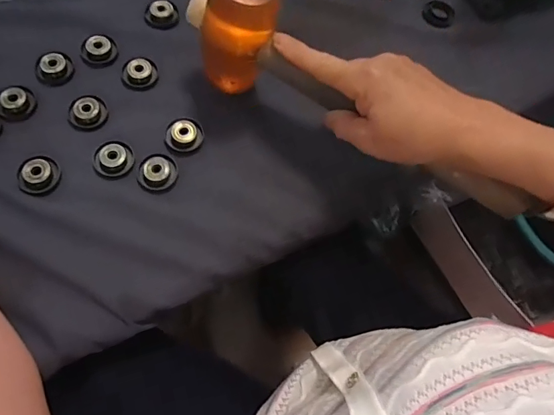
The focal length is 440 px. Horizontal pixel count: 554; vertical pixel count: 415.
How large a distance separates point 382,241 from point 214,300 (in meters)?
0.309

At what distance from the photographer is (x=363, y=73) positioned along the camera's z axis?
29.9 cm

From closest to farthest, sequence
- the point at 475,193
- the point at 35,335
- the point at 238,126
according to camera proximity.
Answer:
the point at 35,335
the point at 475,193
the point at 238,126

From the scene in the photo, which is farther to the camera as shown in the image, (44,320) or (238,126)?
(238,126)

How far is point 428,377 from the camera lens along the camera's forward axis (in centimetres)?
24.2

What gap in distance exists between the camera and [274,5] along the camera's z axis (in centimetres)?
32.5

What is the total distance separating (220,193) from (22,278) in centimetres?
16.3

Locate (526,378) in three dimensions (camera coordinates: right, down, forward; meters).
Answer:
(0.122, 0.084, 0.223)

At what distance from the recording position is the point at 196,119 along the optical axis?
1.249 feet

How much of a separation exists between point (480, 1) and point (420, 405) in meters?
0.439

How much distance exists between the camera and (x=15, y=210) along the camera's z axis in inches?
13.05

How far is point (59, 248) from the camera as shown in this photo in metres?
0.326

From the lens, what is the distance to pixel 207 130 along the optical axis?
1.281ft

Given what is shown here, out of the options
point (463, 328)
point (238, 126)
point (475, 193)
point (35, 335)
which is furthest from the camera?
point (238, 126)

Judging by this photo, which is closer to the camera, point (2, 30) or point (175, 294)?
point (175, 294)

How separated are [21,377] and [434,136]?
1.022 ft

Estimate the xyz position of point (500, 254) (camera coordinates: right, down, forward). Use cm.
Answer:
(36.3, 7.6, 73.5)

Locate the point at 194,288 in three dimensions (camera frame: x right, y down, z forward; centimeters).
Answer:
(-6.4, 6.2, 33.1)

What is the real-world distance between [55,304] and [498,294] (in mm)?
620

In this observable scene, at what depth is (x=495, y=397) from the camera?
0.215m

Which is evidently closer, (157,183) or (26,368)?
(26,368)

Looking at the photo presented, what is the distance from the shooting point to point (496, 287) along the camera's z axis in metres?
0.678

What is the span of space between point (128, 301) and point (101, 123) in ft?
0.535
